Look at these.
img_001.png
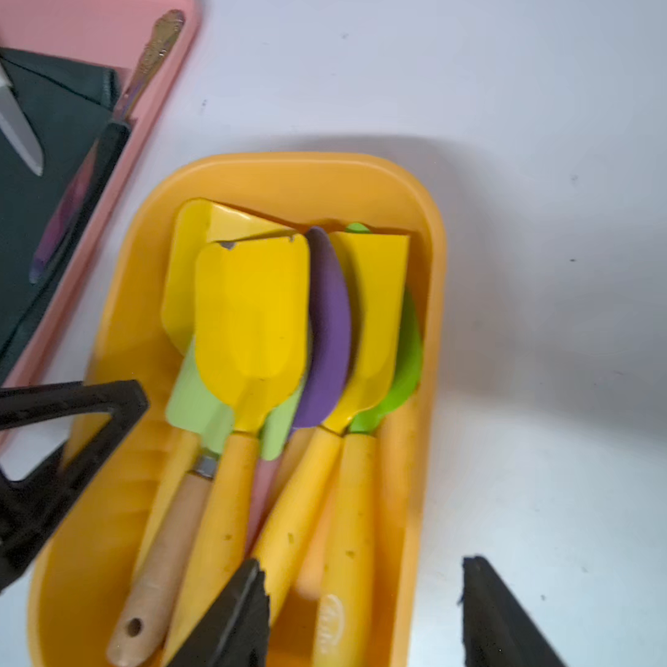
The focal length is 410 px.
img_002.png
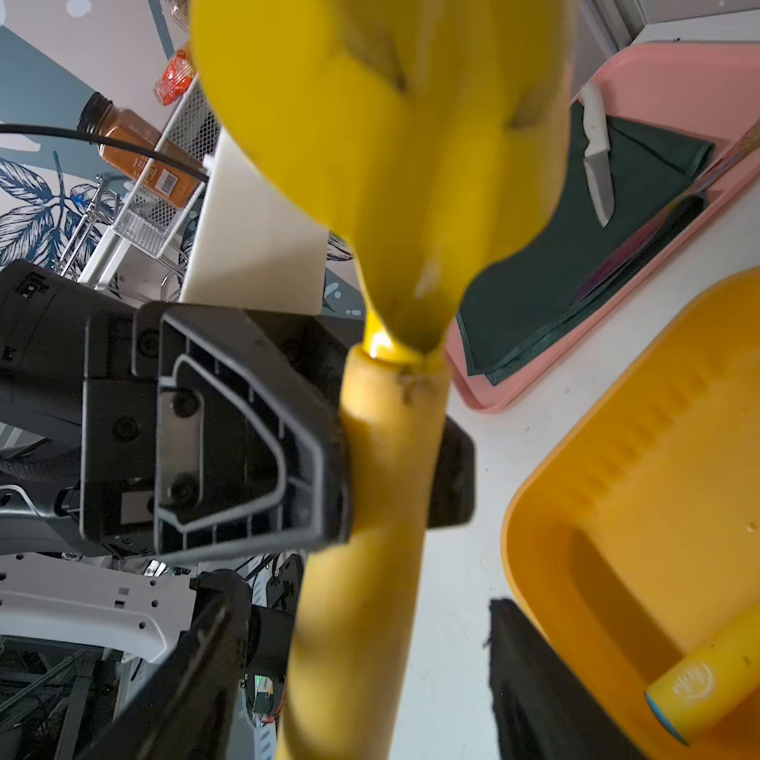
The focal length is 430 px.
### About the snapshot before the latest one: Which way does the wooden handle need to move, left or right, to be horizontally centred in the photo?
right

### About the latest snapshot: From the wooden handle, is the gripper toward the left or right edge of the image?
left

